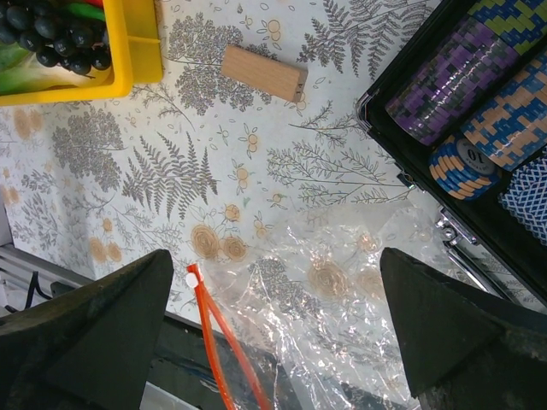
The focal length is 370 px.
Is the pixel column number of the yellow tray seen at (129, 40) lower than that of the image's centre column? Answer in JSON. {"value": "yes"}
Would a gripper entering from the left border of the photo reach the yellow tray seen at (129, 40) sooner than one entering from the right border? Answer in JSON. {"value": "yes"}
